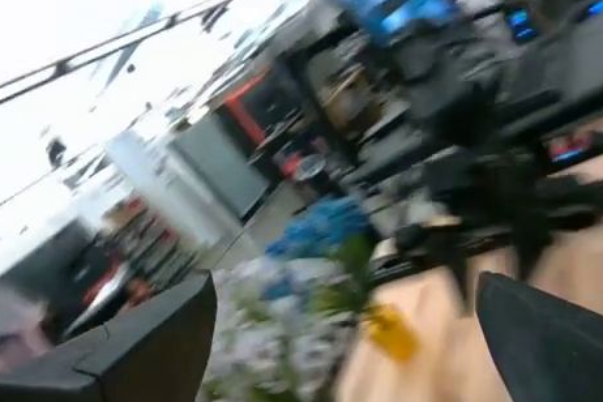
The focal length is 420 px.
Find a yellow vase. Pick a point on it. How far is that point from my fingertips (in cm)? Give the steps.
Where the fingertips would meet: at (349, 289), depth ~ 11.0 cm
Yellow vase: at (392, 334), depth ~ 69.9 cm
Forward = object depth - fingertip depth = 69.9 - 11.0 = 58.9 cm
Right of the fingertips ~ 12.5 cm
Down from the fingertips ~ 17.8 cm
Distance = sqrt(forward**2 + right**2 + down**2) = sqrt(58.9**2 + 12.5**2 + 17.8**2) = 62.8 cm
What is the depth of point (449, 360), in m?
0.643
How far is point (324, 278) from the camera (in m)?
0.454
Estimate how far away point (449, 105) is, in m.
0.397
